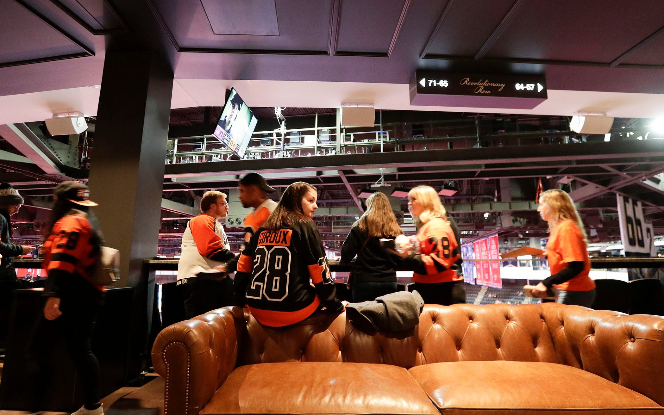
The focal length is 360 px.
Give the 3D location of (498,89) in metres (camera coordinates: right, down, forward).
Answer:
(2.05, -1.46, 4.41)

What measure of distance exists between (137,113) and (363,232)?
260cm

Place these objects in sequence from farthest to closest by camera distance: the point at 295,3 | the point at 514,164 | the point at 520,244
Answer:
1. the point at 520,244
2. the point at 514,164
3. the point at 295,3

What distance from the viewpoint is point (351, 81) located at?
4.69 metres

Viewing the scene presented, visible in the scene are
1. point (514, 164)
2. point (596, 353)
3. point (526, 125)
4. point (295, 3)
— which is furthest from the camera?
point (526, 125)

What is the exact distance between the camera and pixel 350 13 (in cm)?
338

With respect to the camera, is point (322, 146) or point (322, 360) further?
point (322, 146)

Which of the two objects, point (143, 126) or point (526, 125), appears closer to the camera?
point (143, 126)

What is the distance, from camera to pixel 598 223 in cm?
1488

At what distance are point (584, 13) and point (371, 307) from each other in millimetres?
3560

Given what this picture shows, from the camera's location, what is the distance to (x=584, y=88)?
4.88 m

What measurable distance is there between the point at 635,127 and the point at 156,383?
32.4 ft

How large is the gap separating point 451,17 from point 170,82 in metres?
3.14

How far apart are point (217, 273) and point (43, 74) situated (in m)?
3.71

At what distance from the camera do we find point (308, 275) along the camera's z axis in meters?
2.15

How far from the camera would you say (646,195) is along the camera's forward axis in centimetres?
1008

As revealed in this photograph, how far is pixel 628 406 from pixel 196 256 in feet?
9.00

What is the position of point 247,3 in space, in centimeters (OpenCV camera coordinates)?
(-77, -186, 321)

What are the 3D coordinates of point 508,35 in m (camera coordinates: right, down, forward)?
(1.85, -1.81, 3.77)

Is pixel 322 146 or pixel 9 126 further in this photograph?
pixel 322 146

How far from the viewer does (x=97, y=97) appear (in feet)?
16.6

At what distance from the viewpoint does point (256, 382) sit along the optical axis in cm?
168

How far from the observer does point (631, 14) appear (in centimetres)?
349
